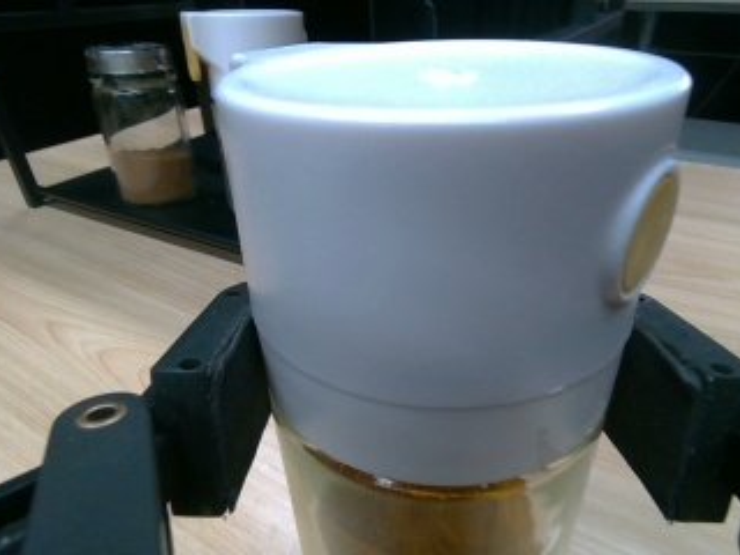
| white lid position in the image | x=440, y=218 |
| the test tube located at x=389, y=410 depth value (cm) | Test tube not found |
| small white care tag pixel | Not in view |
| depth at the spot at x=715, y=54 (cm) | 160 |
